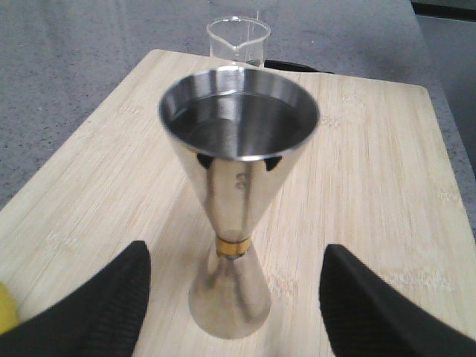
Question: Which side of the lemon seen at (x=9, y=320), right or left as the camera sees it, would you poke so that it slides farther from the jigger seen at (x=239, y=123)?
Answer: Right.

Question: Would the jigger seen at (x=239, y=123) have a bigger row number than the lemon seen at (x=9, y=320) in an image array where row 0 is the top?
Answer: No.

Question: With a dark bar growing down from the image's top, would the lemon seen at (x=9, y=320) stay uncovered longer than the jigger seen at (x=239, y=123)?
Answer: Yes.

